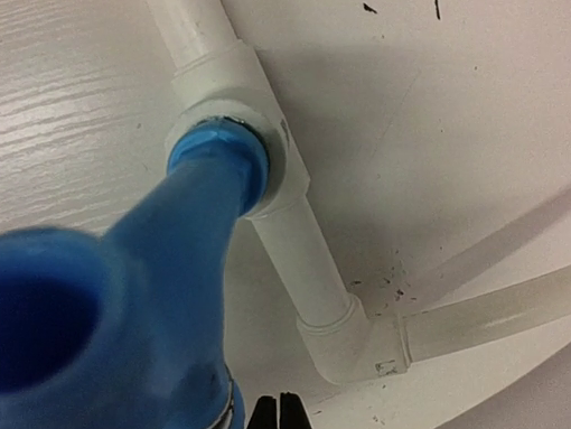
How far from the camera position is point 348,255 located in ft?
0.659

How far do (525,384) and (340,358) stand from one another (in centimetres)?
25.5

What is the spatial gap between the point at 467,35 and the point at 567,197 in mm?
169

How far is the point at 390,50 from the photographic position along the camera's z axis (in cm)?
17.7

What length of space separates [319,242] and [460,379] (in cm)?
19.6

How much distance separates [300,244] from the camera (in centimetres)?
17.1

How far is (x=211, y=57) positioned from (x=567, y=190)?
0.936 feet

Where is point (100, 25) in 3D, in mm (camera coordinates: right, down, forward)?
(-76, -78, 133)

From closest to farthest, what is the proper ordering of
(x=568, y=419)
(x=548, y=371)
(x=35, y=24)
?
(x=35, y=24), (x=568, y=419), (x=548, y=371)

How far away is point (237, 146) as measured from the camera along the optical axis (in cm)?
12.2

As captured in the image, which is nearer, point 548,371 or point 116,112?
point 116,112

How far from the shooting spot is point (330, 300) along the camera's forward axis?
0.607ft

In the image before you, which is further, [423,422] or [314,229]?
[423,422]

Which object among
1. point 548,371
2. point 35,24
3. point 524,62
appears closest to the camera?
point 35,24

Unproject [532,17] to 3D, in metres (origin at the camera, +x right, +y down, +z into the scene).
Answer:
(0.168, -0.133, 0.201)

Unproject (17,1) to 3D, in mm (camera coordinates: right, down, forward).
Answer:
(-112, -89, 118)

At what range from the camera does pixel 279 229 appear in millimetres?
167

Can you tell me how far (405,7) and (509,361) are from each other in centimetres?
30.1

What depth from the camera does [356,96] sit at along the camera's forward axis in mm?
178

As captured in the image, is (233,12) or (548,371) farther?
(548,371)

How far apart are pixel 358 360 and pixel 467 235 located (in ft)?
0.337

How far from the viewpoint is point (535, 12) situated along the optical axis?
0.201 m

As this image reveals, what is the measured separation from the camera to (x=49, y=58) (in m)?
0.130
